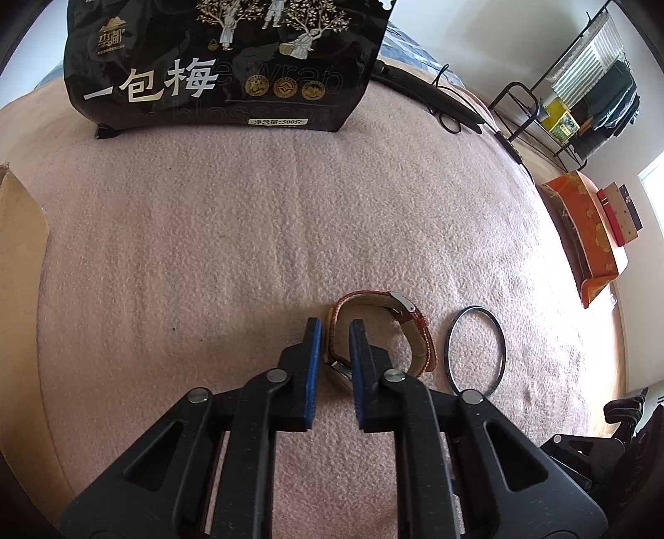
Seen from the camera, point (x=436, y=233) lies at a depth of 18.5 centimetres.
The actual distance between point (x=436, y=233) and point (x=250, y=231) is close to 13.4 centimetres.
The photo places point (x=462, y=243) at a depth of 19.1 centimetres.
